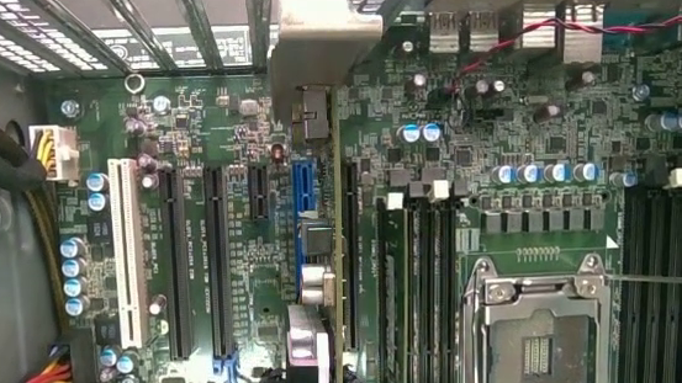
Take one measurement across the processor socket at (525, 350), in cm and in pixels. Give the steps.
Physical size ≈ 7.7 cm
Edge pixels: (461, 350), (608, 350)
Apparent size = 608 - 461 = 147 px
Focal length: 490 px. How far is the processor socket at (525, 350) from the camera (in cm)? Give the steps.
Distance = focal length * physical size / apparent size = 490 * 7.7 / 147 = 25.7 cm
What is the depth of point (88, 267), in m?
0.23
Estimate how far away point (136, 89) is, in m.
0.22
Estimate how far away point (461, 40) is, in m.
0.22
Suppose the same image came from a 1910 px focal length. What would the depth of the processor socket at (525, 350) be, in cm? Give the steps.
Distance = focal length * physical size / apparent size = 1910 * 7.7 / 147 = 100.0 cm
